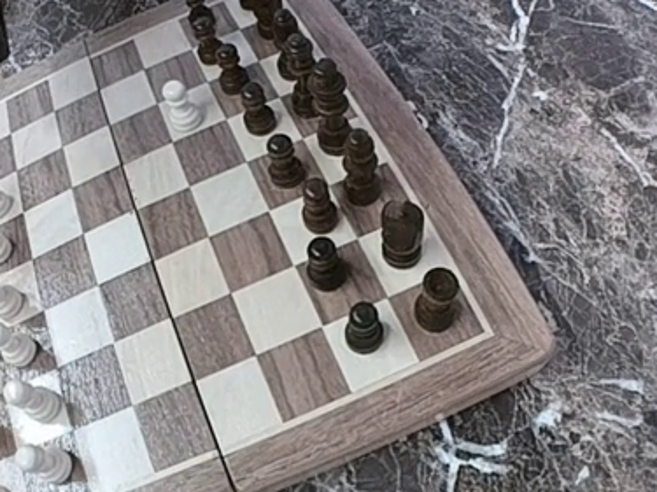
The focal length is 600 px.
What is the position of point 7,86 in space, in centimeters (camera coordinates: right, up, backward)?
(-19.8, 10.5, -33.2)

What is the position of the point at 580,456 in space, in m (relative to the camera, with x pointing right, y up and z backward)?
(0.114, -0.090, -0.239)

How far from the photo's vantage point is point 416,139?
0.28 metres

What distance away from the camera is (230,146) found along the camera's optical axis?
29.2 cm

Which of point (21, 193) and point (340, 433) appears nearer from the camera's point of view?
point (340, 433)

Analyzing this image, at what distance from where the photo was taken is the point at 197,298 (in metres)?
0.26

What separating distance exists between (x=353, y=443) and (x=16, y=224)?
0.20m

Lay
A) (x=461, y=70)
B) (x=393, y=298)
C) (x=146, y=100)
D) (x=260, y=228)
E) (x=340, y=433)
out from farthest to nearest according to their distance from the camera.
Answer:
(x=461, y=70) > (x=146, y=100) > (x=260, y=228) > (x=393, y=298) > (x=340, y=433)

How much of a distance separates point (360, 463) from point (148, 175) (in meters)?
0.17

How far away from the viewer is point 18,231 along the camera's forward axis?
0.918 ft

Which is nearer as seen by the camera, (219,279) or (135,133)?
(219,279)

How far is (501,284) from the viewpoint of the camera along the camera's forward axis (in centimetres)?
24.8

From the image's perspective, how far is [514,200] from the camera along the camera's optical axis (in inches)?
11.81

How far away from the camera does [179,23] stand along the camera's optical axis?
1.111 feet

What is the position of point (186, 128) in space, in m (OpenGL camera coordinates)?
(-0.072, 0.061, -0.298)

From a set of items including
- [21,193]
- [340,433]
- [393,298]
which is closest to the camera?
[340,433]

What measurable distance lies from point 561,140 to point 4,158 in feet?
1.02

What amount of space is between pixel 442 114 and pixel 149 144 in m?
0.16

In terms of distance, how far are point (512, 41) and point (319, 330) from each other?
229mm

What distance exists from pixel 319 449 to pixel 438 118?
7.58 inches

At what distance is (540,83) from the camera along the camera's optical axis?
336mm

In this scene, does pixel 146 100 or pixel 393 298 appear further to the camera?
pixel 146 100

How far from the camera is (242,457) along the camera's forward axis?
0.22m
